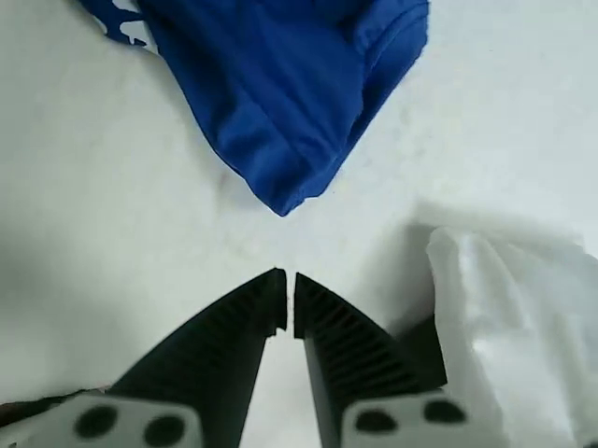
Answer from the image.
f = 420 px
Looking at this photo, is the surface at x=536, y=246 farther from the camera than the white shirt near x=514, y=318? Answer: yes
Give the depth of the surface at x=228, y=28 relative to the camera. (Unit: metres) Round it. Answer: Around 0.23 m.
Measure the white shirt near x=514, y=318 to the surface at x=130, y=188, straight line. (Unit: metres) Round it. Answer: Straight line: 0.23 m.
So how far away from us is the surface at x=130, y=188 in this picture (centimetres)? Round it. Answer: The camera is 24 cm from the surface at x=130, y=188.
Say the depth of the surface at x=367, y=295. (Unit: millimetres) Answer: The surface at x=367, y=295 sits about 278 mm away.
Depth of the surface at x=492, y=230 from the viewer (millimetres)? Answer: 292 mm or so.
